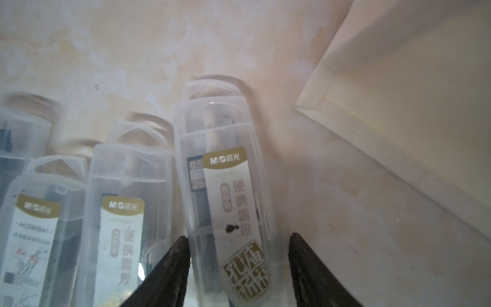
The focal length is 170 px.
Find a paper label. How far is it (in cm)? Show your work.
Pixel: (121, 210)
Edges: (97, 250), (139, 254)
Apparent size = √((139 - 97)² + (254 - 250)²) = 42 px
Physical size ≈ 2.2 cm
Distance = focal length × physical size / apparent size = 170 × 2.2 / 42 = 8.9 cm
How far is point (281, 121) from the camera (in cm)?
10.1
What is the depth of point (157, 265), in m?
0.068
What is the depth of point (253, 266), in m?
0.082
